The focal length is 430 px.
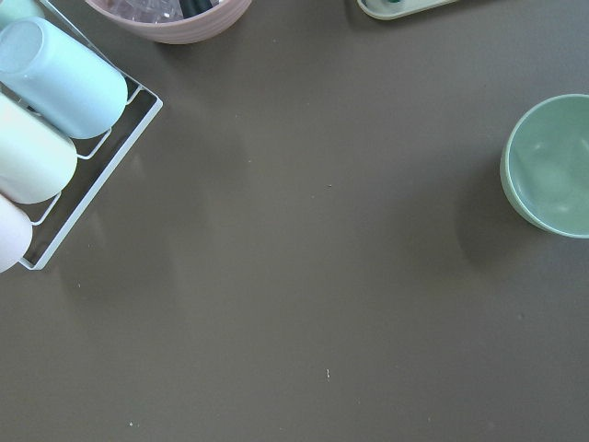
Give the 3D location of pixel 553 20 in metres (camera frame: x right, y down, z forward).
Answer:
(0.279, -0.219, 0.459)

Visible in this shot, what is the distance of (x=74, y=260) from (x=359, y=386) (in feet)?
1.067

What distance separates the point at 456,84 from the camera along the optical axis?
17.97 inches

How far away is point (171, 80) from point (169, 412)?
352 millimetres

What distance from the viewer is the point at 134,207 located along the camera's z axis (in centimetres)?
45.9

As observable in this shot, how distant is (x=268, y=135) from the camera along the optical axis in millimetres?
460

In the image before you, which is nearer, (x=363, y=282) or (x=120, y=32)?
(x=363, y=282)

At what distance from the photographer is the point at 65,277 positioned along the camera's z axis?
45.4 centimetres

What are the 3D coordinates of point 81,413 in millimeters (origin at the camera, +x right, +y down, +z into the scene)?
(-219, 195, 438)

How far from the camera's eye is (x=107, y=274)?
0.452 m

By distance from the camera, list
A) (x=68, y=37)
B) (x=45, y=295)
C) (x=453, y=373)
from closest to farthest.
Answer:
1. (x=68, y=37)
2. (x=453, y=373)
3. (x=45, y=295)

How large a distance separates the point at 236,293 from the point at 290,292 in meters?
0.056

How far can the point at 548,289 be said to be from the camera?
1.408ft

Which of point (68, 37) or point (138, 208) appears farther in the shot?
point (138, 208)

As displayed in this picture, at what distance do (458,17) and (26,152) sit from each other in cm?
44.3

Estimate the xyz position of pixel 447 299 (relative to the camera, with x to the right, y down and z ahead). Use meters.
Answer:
(0.154, 0.077, 0.433)

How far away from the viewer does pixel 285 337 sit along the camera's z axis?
1.431 ft

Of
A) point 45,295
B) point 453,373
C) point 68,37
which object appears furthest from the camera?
point 45,295

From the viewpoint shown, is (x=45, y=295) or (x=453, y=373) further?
(x=45, y=295)

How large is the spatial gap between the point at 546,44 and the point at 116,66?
46.5 centimetres

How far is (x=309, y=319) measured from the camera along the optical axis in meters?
0.437

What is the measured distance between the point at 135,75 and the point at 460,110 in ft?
1.165

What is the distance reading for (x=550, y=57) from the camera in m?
0.456
